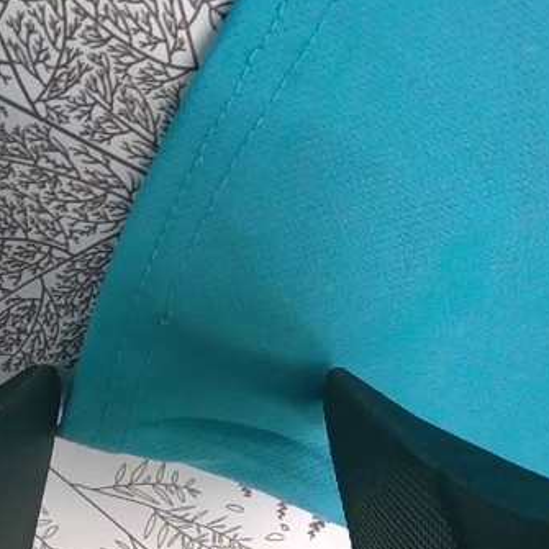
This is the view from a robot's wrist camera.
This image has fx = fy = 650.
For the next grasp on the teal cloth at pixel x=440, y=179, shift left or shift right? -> right
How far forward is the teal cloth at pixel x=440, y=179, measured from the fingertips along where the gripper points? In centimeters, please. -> 2.4 centimeters
